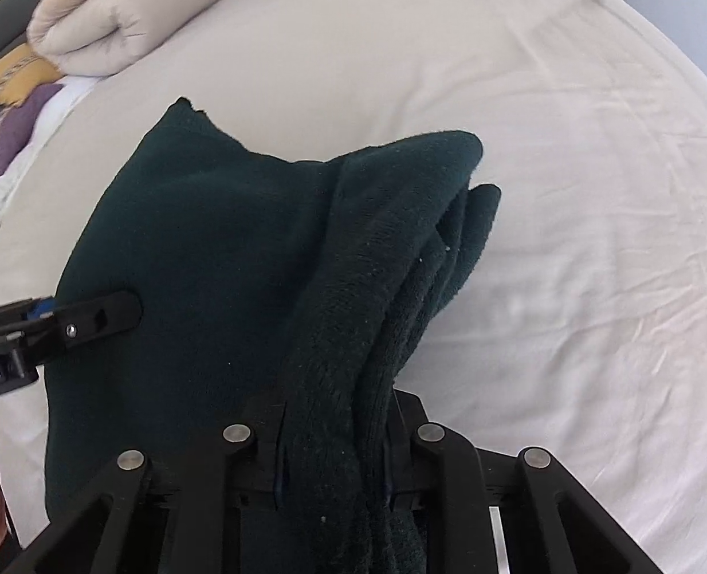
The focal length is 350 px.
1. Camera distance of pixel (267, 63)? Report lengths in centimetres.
roughly 39.6 cm
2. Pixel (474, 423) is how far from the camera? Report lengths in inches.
roughly 6.1 in
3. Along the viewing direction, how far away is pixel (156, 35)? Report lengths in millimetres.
roughly 632 mm
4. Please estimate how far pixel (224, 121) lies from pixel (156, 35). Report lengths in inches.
roughly 25.7 in
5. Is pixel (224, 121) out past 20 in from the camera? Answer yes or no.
no
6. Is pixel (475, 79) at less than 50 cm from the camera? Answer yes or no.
yes
